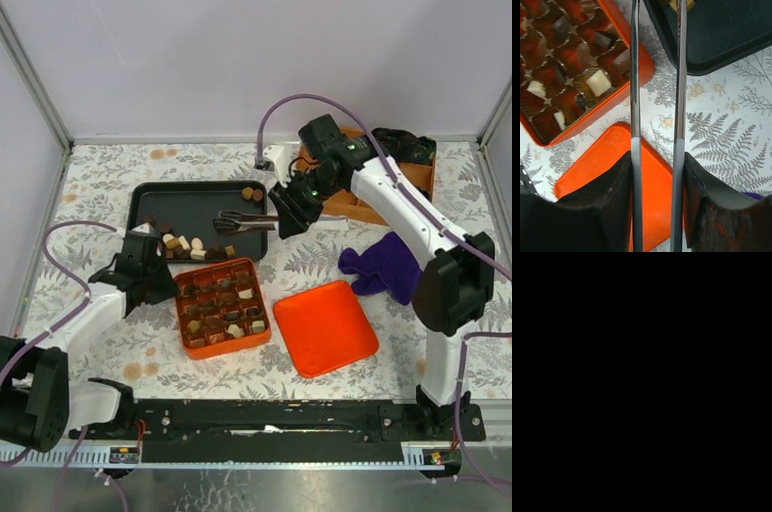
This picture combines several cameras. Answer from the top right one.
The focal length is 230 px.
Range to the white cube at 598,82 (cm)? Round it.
~31 centimetres.
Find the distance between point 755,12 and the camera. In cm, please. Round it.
~26 centimetres.
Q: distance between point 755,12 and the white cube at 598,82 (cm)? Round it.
~21 centimetres.
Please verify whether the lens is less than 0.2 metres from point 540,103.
No.
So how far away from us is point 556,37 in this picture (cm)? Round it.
~31 centimetres.
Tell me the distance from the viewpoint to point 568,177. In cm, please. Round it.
~37 centimetres.
